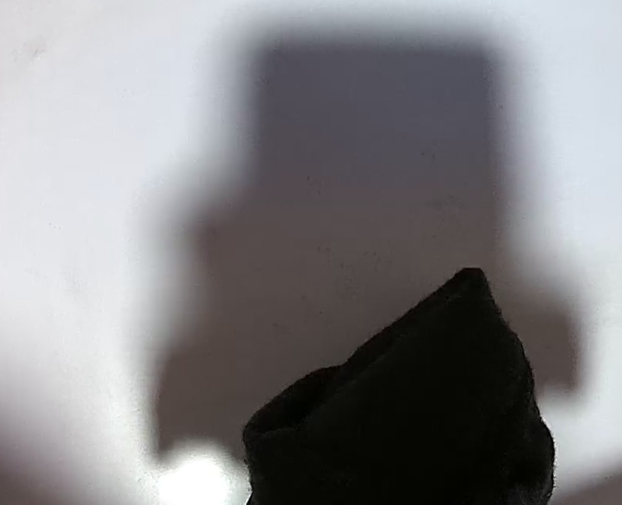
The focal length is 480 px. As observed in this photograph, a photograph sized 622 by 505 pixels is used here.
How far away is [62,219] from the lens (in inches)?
4.88

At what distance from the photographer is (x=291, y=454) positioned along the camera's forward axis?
8.3 cm

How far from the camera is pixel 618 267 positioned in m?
0.134

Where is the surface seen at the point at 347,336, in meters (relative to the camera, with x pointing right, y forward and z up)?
(0.010, 0.127, -0.022)

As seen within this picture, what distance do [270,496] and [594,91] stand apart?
15.6 centimetres

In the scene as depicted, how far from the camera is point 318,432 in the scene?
8.4 centimetres

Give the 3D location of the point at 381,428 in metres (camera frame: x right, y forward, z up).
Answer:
(0.013, 0.085, -0.033)

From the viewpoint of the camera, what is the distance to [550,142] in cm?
13.5

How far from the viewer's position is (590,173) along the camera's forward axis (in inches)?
5.31

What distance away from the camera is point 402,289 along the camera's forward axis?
0.129 metres

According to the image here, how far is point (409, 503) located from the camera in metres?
0.081

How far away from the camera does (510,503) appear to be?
0.083m

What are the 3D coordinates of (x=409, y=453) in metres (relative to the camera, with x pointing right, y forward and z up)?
(0.018, 0.084, -0.038)

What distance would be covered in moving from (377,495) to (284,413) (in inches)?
0.97
